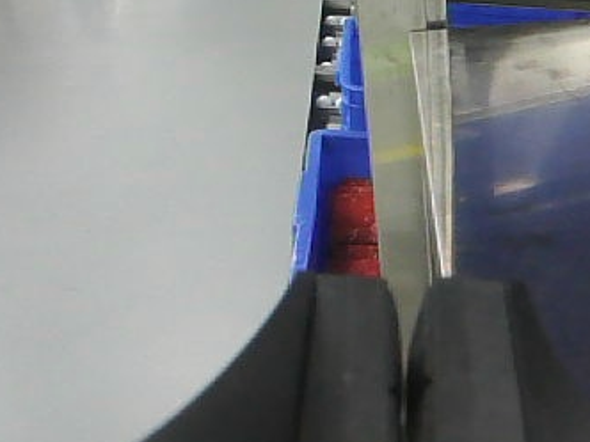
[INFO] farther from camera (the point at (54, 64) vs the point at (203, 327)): The point at (54, 64).
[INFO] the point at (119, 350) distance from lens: 1.62 m.
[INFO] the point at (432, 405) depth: 0.09 m.
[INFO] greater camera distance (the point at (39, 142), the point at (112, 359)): The point at (39, 142).
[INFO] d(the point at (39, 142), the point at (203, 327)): 0.84 m.
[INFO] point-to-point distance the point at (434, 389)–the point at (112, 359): 1.56 m.
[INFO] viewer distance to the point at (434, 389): 0.09 m.
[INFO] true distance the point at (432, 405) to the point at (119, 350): 1.58 m.
